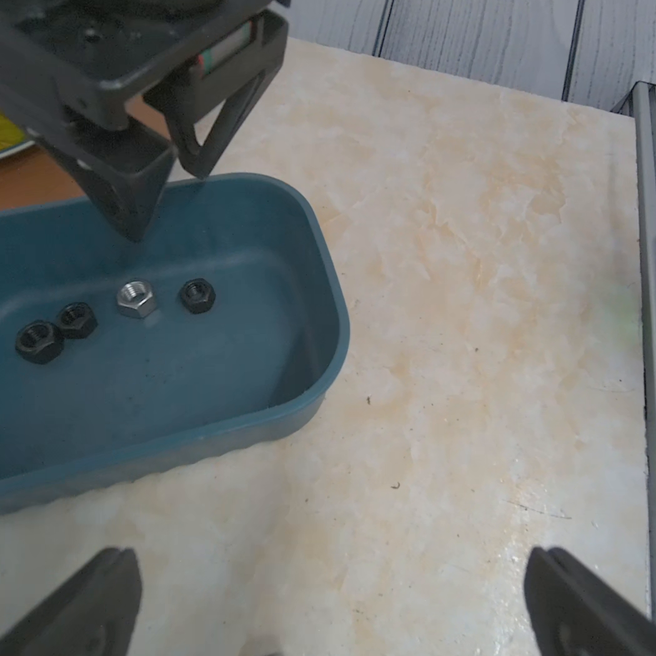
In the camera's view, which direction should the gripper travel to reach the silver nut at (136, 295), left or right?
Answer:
left
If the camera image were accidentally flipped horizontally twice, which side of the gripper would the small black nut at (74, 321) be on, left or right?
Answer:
left
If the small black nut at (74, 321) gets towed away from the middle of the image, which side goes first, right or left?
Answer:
left
